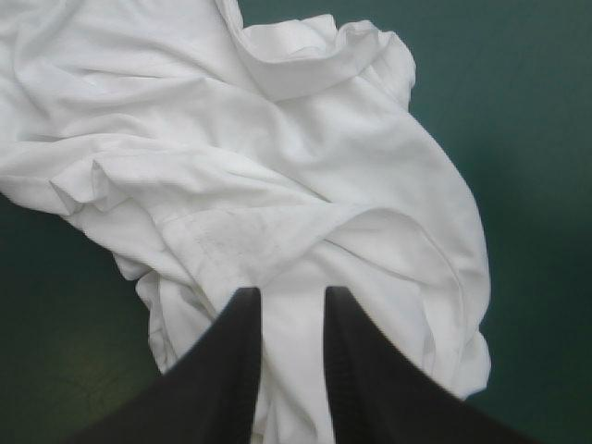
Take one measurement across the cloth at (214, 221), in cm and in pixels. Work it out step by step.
Physical size ≈ 25.7 cm
Opposite edges: (67, 221), (479, 221)
Size in pixels = 479 - 67 = 412 px
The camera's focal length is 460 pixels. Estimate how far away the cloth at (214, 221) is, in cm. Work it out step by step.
Depth = focal length × physical size / size in pixels = 460 × 25.7 / 412 = 28.7 cm
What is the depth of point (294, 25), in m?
0.299
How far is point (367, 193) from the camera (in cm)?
29.7
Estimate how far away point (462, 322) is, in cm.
29.0
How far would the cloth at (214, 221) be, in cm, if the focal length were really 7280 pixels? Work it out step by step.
Depth = focal length × physical size / size in pixels = 7280 × 25.7 / 412 = 454.1 cm
